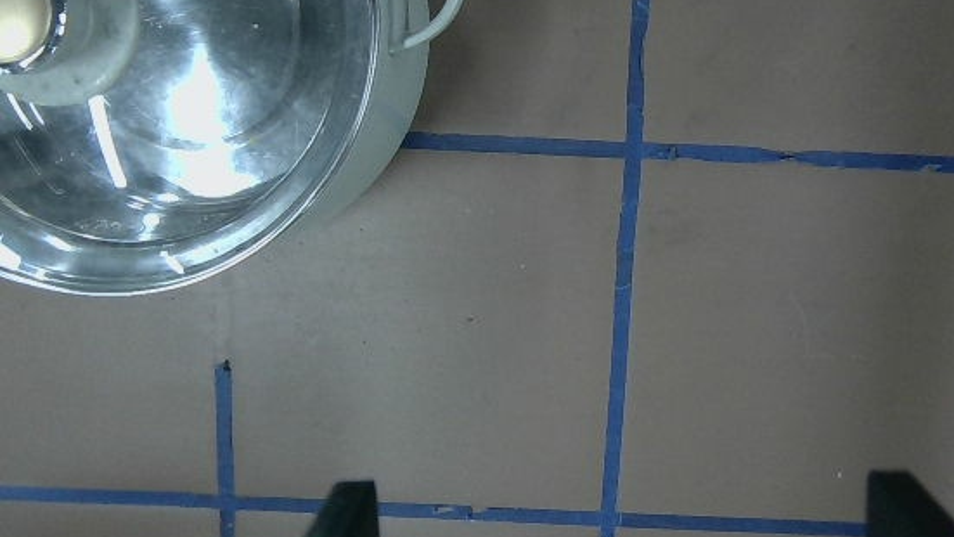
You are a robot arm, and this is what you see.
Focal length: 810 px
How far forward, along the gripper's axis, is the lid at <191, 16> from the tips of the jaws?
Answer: The lid at <191, 16>: 9.2 in.
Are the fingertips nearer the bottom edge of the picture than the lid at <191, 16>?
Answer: Yes.
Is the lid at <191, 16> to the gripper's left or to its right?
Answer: I'm going with left.
